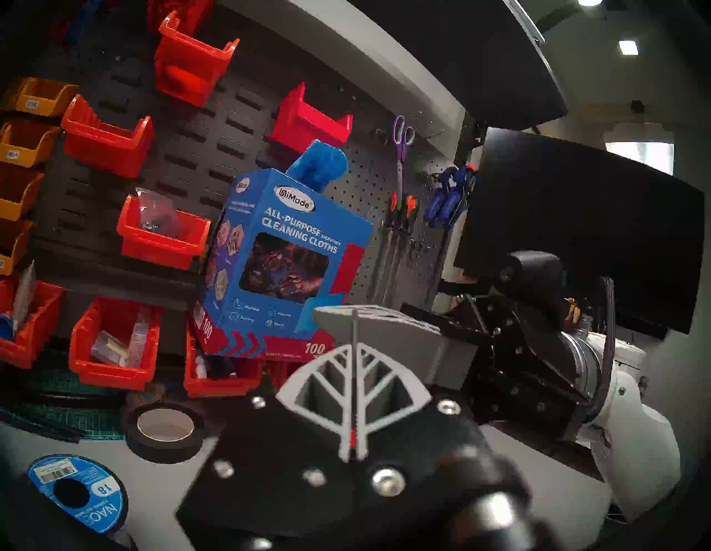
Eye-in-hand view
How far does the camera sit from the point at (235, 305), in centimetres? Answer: roughly 31.8 centimetres
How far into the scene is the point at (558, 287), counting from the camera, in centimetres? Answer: roughly 16.1 centimetres
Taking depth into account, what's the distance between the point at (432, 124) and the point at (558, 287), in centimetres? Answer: roughly 90.9 centimetres
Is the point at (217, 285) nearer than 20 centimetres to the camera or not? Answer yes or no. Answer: no
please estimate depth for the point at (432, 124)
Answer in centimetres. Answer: roughly 88.4 centimetres
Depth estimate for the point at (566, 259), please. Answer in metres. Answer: roughly 0.541 metres
